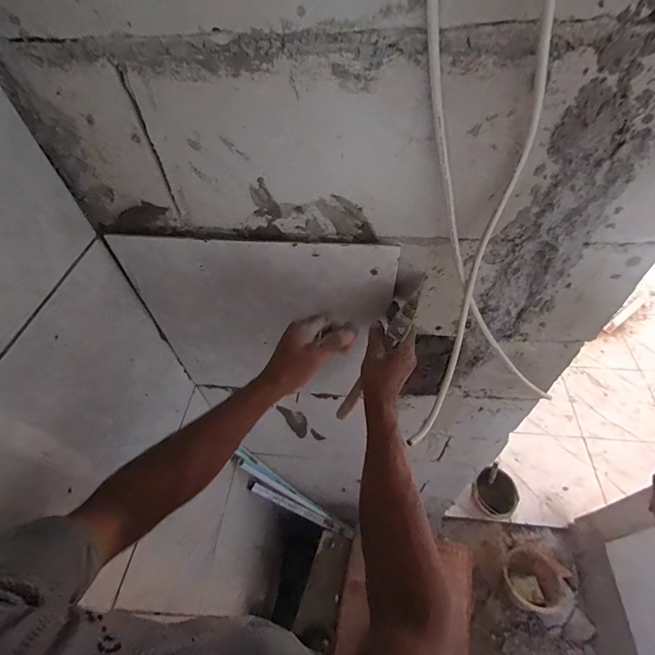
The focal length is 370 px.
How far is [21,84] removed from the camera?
373 millimetres

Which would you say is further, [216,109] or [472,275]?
[472,275]

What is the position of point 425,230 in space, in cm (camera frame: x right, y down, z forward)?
(12.2, -12.1, 45.7)

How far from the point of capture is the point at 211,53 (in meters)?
0.340

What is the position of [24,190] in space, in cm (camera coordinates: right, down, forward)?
(-33.5, -15.1, 40.3)

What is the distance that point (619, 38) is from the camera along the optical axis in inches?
11.69

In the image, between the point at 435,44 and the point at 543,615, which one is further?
the point at 543,615

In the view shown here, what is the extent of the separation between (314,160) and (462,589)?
55.07 inches

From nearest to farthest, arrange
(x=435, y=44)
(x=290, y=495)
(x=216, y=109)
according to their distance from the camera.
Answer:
(x=435, y=44) < (x=216, y=109) < (x=290, y=495)

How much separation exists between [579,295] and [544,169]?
0.214m

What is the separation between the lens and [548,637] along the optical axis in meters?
1.701

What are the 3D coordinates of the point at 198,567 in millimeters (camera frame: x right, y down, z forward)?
(-304, 565, 861)

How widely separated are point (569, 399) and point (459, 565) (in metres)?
1.631

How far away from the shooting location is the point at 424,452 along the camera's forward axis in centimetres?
103.0

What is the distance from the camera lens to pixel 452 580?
123.9 centimetres

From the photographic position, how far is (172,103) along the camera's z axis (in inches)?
14.84

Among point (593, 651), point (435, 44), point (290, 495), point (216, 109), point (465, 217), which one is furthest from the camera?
point (593, 651)

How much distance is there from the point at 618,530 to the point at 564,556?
444mm

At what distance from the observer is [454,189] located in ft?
1.351

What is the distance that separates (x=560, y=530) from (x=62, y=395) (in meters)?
2.376

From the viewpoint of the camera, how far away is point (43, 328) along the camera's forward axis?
0.423 meters

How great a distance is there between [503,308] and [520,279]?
0.191 ft

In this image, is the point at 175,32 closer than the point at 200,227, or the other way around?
the point at 175,32
